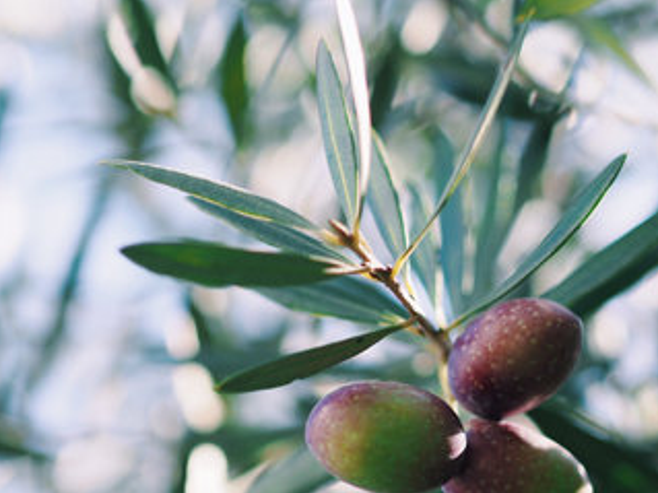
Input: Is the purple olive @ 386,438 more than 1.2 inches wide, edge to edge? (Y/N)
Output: N
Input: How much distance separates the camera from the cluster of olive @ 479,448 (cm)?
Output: The cluster of olive @ 479,448 sits about 15.0 centimeters away.
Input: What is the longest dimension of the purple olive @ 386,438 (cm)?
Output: around 2.3 centimeters
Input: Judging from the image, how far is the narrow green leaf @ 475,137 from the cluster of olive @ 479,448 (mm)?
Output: Straight line: 49 millimeters.
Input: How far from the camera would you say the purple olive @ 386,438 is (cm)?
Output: That's 13.8 centimeters.
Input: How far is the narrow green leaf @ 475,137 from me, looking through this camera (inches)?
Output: I'd say 5.2 inches.
